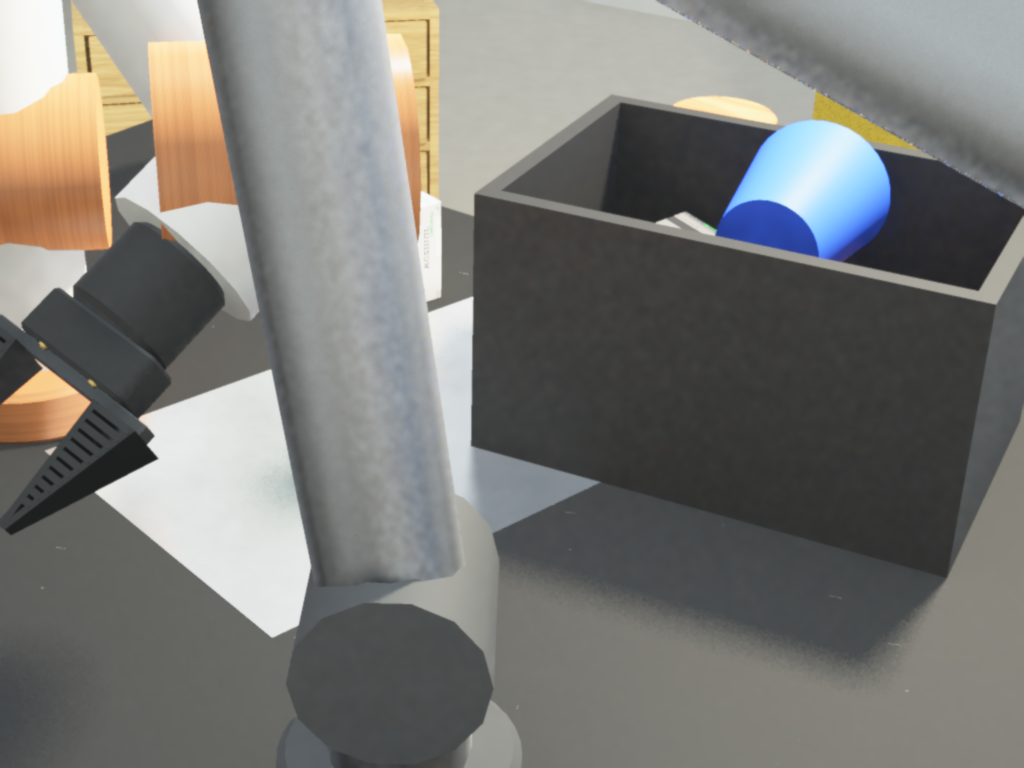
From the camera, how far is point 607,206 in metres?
1.143

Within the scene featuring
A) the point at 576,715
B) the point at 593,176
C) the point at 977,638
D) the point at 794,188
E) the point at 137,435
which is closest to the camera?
the point at 137,435

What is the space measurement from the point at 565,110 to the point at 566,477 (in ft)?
10.946

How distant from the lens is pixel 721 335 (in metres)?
0.941

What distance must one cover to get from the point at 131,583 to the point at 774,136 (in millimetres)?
469

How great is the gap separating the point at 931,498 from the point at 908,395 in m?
0.063

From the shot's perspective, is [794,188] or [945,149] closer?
[945,149]

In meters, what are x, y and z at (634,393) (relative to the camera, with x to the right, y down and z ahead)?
(0.071, 0.006, 0.984)

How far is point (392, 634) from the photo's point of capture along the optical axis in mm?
672

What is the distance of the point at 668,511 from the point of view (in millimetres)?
996

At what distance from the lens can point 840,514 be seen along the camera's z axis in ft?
3.136

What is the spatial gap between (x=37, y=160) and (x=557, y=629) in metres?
0.406

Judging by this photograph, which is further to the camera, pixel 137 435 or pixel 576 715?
pixel 576 715

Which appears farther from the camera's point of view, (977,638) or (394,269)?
(977,638)

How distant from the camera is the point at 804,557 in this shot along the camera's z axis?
958 millimetres

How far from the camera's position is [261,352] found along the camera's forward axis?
3.806 ft

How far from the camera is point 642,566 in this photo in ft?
3.104

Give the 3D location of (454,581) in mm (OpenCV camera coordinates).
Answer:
(-24, 81, 691)

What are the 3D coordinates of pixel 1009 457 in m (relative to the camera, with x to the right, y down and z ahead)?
(0.313, 0.046, 1.061)

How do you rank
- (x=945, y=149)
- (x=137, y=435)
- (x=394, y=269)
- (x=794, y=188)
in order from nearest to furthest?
(x=945, y=149), (x=394, y=269), (x=137, y=435), (x=794, y=188)

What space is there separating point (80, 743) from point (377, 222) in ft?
1.116

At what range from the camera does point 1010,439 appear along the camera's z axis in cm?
107.4
